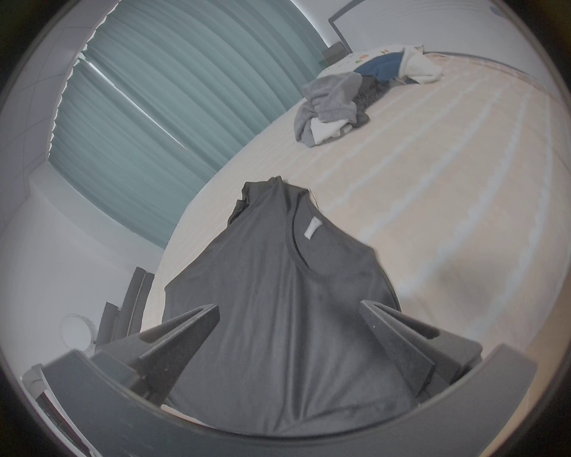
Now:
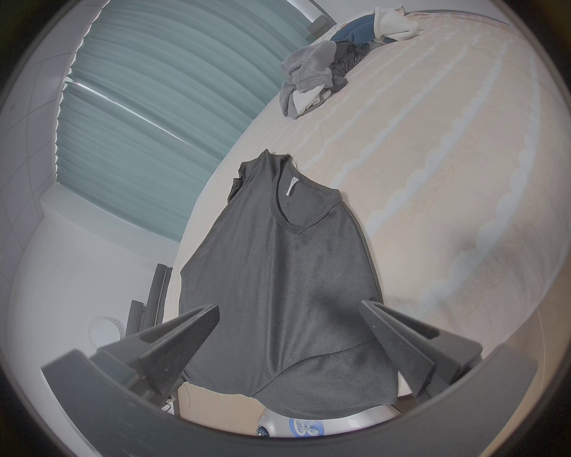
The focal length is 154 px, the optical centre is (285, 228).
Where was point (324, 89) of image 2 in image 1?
[347, 124]
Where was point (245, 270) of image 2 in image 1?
[254, 311]
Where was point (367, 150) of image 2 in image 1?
[398, 206]
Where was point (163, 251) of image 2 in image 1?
[143, 255]
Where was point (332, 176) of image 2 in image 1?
[361, 227]
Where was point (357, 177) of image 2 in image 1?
[388, 235]
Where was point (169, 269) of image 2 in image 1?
[149, 275]
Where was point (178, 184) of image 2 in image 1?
[169, 188]
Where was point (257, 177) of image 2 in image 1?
[266, 205]
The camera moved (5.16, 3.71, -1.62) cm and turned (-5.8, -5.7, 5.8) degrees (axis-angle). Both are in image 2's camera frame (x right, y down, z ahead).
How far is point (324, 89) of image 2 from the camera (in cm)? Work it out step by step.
In image 1: (347, 124)
Lens distortion: too large to triangulate
Estimated depth ≈ 27.6 cm
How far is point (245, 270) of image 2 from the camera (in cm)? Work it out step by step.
In image 1: (254, 311)
Lens distortion: too large to triangulate
Estimated depth ≈ 24.3 cm
